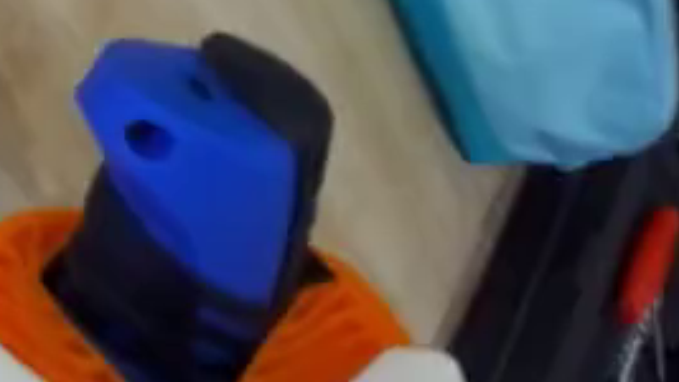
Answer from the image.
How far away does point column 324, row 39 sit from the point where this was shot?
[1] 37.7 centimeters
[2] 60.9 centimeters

[1]

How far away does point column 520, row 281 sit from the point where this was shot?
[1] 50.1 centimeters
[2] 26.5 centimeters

[1]

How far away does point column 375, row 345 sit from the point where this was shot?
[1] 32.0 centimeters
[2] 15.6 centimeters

[2]

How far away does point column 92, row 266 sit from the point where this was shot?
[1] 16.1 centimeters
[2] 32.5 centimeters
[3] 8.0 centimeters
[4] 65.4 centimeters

[1]

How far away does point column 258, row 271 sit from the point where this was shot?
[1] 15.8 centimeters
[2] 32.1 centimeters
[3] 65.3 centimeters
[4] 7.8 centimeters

[1]

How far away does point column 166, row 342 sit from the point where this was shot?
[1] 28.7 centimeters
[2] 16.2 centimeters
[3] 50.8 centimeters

[2]

